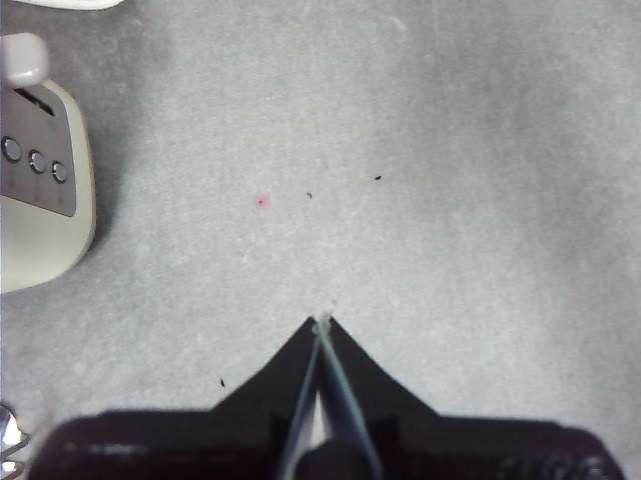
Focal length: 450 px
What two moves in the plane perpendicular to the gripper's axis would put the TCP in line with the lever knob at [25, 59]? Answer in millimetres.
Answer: It's 152 millimetres to the left and 75 millimetres up.
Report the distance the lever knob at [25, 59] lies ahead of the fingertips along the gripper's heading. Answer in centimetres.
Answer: 12.9 centimetres.
